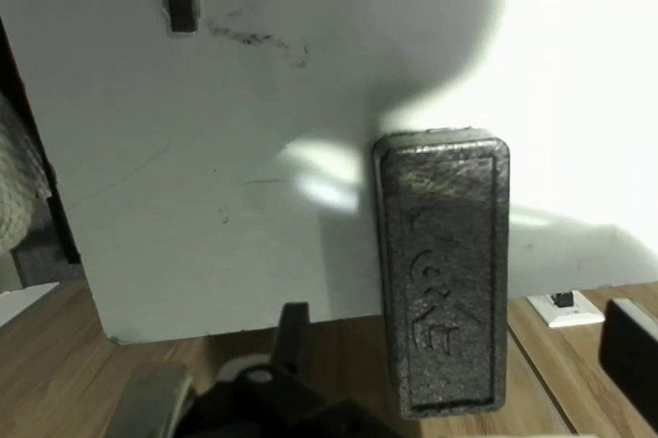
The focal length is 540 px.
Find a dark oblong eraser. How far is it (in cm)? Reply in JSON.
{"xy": [442, 167], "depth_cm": 20.2}
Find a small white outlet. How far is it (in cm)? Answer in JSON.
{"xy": [579, 314], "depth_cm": 76.4}
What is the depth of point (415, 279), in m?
0.215
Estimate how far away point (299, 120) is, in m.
0.225
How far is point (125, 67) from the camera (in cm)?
21.9
